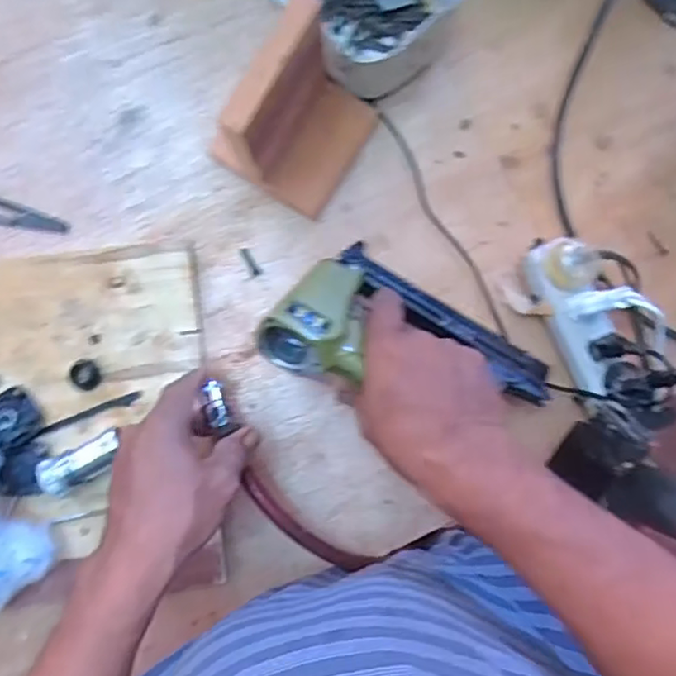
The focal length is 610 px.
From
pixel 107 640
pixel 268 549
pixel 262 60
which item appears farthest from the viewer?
pixel 268 549

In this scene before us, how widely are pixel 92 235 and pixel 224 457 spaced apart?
22.8cm

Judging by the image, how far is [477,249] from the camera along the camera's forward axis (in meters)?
0.511

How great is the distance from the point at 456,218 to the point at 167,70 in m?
0.271

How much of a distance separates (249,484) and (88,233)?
24.7 cm

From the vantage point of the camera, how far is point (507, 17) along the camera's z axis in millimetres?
522

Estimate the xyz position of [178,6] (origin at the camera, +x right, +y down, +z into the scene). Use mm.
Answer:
(-134, -277, 516)

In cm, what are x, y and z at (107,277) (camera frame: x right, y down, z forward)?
(-19.0, -5.0, 50.1)

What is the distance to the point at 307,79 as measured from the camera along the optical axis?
45.3 cm

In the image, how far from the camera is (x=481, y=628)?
1.076ft

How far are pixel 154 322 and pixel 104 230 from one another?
87 millimetres

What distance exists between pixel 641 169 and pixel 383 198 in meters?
0.217

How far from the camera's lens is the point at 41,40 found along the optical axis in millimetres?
518

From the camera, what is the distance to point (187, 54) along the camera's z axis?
51.1 cm

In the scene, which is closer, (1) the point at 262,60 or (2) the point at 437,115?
(1) the point at 262,60

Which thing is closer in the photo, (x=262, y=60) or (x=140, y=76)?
(x=262, y=60)

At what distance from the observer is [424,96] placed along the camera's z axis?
51.6cm

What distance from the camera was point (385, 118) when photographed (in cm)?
51.1

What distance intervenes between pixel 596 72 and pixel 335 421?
0.366 meters

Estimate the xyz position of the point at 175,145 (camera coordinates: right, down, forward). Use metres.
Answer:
(-0.135, -0.160, 0.510)

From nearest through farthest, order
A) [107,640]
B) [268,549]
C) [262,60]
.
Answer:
[107,640] → [262,60] → [268,549]

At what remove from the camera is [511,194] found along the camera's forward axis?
515 millimetres
